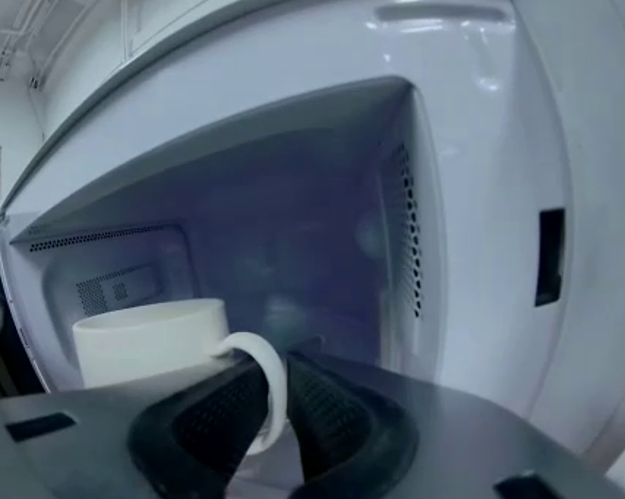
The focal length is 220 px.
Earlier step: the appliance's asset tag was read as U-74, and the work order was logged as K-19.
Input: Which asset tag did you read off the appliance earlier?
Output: The asset tag I read was U-74.
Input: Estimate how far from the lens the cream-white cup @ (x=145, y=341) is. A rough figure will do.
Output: About 0.08 m.
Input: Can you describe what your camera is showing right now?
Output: My gripper's dark fingers are around the handle of a white mug in front of an open, empty-looking microwave.
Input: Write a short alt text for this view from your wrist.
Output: Gripper holding white mug by open microwave
